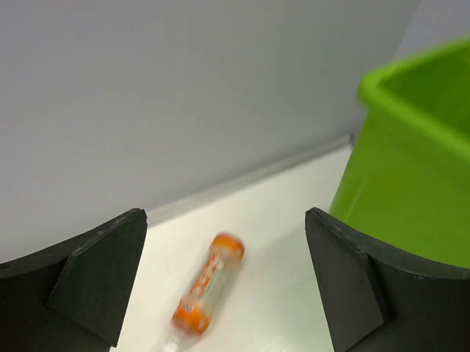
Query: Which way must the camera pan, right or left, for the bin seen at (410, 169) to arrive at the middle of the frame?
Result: right
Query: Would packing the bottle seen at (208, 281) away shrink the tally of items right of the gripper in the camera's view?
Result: no
